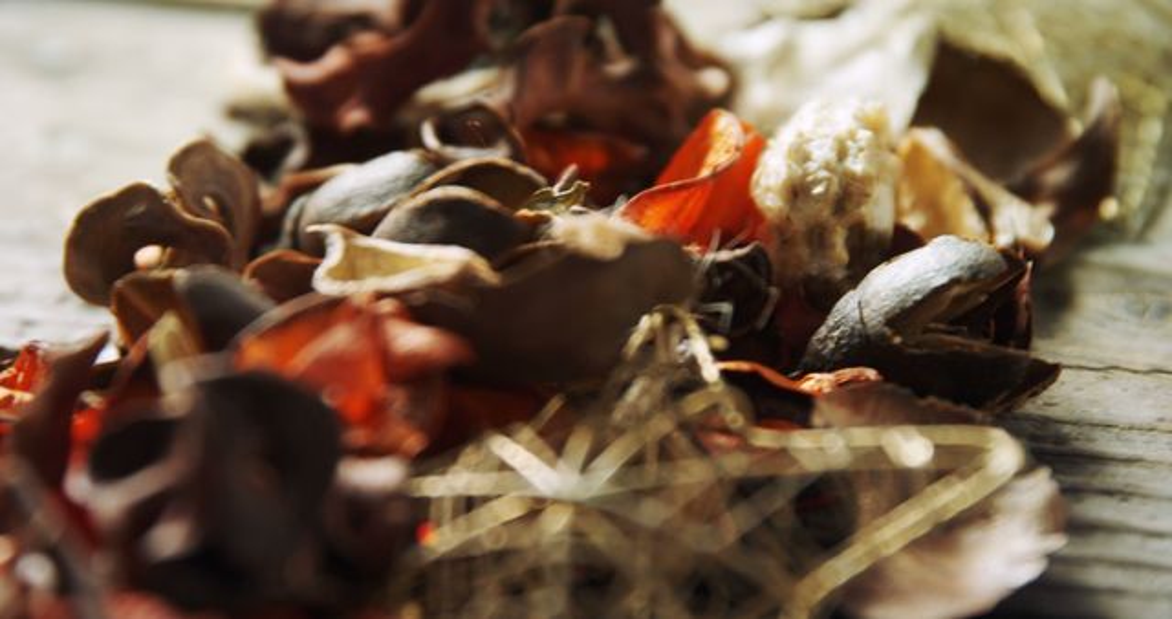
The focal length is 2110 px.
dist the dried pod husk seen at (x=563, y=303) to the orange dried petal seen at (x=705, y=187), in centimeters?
5.2 cm
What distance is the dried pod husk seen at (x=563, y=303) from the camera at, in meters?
0.275 m
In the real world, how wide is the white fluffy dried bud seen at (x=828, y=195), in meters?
0.022 m
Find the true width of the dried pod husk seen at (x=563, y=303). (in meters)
0.020 m
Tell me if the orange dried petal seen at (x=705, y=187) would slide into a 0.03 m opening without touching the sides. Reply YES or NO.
YES
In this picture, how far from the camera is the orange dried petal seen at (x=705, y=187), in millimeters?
319 mm
